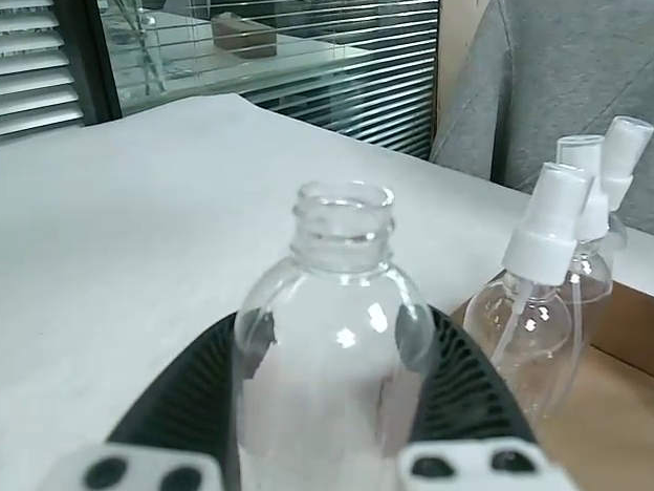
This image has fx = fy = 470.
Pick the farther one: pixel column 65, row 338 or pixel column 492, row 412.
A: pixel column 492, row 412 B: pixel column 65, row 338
B: pixel column 65, row 338
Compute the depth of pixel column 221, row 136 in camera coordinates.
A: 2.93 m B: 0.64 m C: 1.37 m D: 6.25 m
B: 0.64 m
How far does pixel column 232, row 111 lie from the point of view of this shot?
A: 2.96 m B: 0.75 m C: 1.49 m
B: 0.75 m
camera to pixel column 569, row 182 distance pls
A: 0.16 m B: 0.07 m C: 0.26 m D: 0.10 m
A: 0.16 m
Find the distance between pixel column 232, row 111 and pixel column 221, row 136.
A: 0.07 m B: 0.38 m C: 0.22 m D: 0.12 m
D: 0.12 m
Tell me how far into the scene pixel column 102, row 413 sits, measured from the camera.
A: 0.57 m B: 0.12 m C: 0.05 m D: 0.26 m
D: 0.26 m
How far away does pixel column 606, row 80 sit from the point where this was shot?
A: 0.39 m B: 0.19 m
A: 0.39 m
